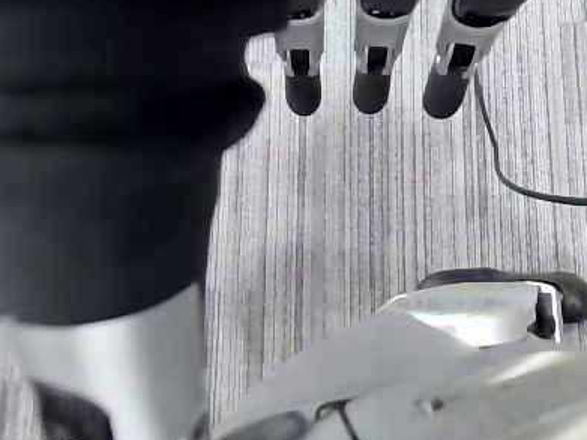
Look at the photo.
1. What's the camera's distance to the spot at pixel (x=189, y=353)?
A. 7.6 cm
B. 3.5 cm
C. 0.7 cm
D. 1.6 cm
A
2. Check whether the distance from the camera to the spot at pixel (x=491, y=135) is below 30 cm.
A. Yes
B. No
B
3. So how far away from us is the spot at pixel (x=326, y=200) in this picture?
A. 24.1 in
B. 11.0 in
A
